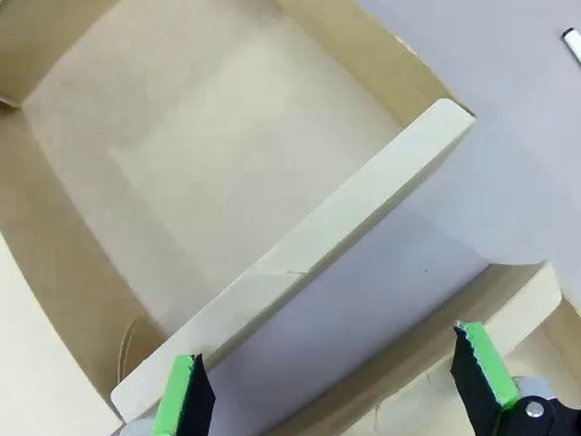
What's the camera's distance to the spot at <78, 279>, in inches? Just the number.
8.2
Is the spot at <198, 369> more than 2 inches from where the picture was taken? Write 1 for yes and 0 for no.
1
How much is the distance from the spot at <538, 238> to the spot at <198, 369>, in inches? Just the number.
7.8
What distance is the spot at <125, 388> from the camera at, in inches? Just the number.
5.8
